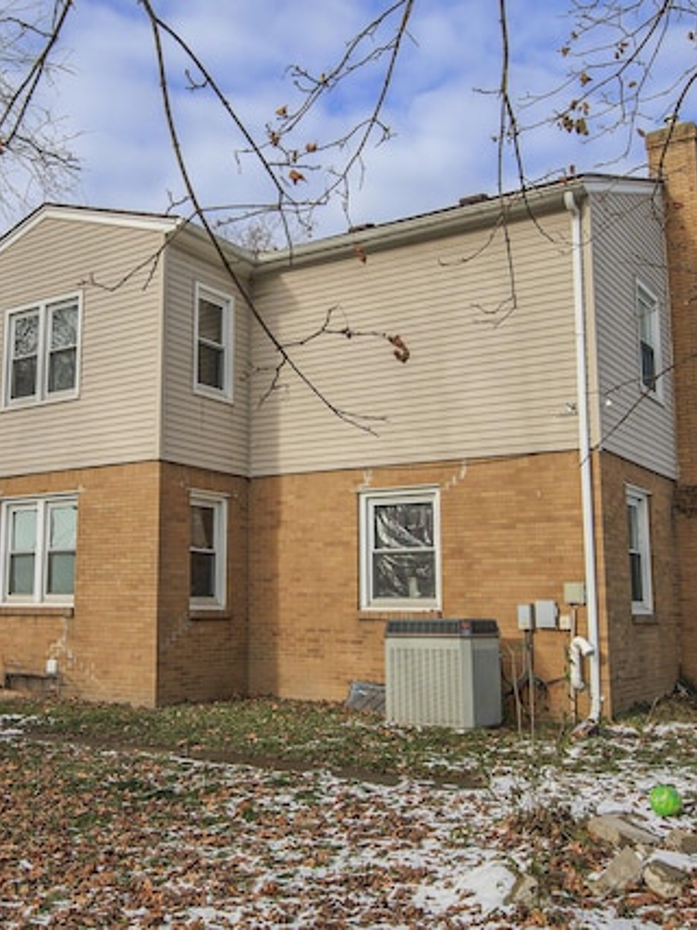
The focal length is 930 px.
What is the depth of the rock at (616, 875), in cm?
459.4
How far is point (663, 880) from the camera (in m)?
4.527
